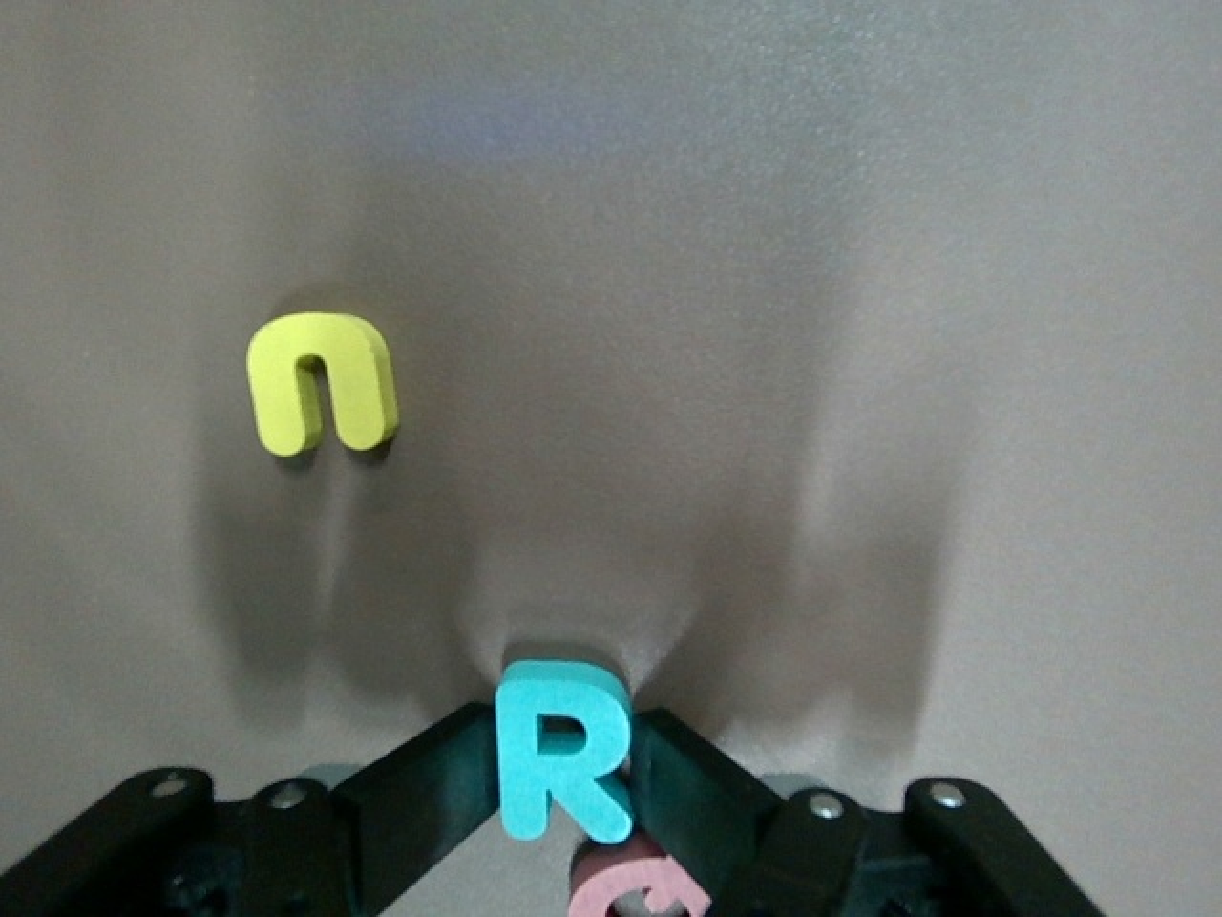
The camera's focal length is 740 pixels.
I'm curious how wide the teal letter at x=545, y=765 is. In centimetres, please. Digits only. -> 2.4
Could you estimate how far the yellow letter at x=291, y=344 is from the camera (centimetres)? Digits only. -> 12.7
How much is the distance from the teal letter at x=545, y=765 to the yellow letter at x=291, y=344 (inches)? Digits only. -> 3.5
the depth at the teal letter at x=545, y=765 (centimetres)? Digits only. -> 13.6
